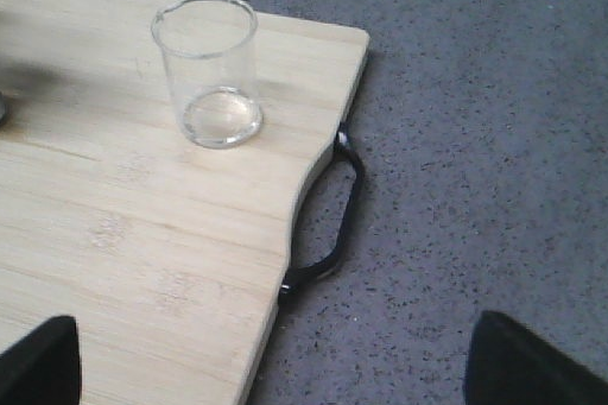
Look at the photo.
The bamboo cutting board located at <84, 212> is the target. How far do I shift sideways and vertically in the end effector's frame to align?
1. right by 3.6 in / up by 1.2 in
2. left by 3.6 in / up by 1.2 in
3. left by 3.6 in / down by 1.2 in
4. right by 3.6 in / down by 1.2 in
3
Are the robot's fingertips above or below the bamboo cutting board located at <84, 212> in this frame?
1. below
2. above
1
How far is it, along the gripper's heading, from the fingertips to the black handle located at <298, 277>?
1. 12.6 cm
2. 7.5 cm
1
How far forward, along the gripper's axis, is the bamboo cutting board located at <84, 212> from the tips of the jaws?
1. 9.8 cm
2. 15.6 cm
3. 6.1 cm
2
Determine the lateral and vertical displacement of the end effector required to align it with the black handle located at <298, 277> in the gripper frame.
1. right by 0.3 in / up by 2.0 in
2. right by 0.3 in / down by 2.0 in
2
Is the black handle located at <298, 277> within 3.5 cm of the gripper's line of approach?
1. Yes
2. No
2
